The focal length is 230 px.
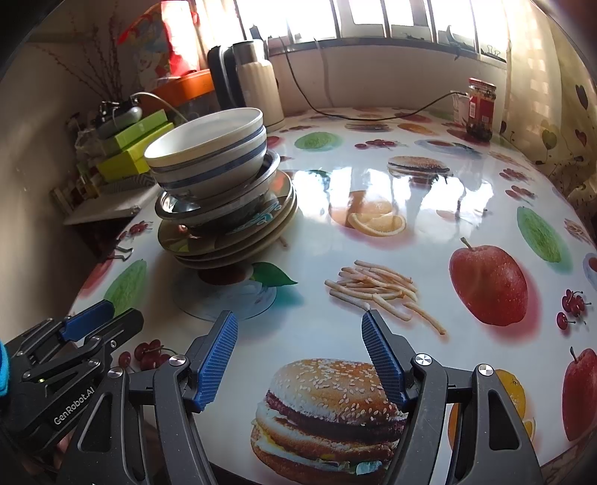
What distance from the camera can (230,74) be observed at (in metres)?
0.35

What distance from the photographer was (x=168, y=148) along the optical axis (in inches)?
7.13

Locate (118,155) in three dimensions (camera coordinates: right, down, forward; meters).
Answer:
(-0.421, -0.231, 0.380)

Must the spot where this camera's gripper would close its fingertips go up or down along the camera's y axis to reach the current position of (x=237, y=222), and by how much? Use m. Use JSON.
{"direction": "up", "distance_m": 0.063}

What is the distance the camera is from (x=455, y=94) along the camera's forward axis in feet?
1.12

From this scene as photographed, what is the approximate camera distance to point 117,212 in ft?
1.27

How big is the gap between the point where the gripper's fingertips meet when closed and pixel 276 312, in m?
0.04

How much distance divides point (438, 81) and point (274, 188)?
2.042 ft

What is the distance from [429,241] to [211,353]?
0.18 metres

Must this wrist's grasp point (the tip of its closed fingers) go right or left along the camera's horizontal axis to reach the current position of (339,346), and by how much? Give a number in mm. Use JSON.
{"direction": "right", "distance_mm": 25}

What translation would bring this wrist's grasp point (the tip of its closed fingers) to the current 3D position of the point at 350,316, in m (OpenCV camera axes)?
(0.034, 0.006, 0.017)

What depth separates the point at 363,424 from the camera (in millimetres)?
97

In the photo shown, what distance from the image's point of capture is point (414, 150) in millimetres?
301

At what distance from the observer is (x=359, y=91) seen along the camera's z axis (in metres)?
0.52

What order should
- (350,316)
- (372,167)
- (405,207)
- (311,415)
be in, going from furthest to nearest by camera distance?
1. (372,167)
2. (405,207)
3. (350,316)
4. (311,415)

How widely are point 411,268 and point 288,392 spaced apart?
125mm

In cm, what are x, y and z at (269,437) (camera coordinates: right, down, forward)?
(-1.6, 10.5, 9.9)

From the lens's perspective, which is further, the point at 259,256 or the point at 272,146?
the point at 272,146

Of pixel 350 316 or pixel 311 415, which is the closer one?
pixel 311 415

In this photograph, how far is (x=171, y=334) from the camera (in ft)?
0.52

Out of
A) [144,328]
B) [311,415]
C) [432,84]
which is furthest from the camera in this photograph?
[432,84]

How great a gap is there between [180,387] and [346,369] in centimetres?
9.6

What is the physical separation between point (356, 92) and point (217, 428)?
2.434 ft

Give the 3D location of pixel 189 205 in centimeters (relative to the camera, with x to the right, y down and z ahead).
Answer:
(-9.0, -4.0, 17.3)

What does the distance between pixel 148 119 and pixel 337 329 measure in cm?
59.4

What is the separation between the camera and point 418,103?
0.49 m

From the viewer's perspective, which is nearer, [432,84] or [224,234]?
[224,234]
